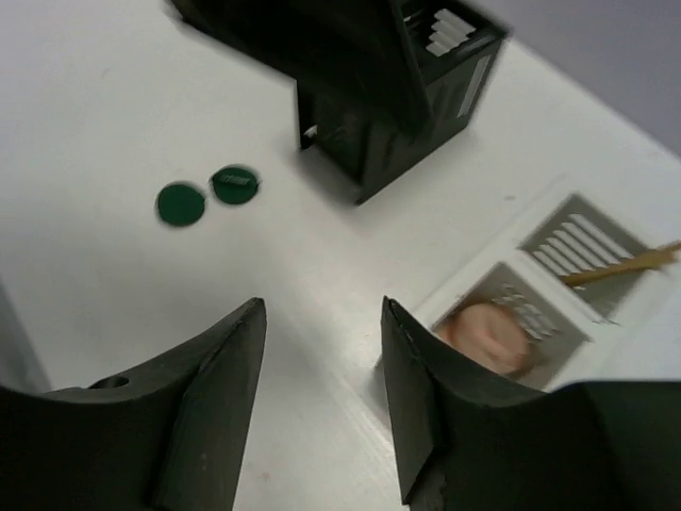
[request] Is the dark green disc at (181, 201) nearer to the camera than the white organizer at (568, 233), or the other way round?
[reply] The white organizer, it seems.
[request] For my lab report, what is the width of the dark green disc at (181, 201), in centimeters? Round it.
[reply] That'd be about 5cm.
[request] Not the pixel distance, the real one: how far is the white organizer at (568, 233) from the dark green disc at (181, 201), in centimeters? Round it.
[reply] Just about 38cm.
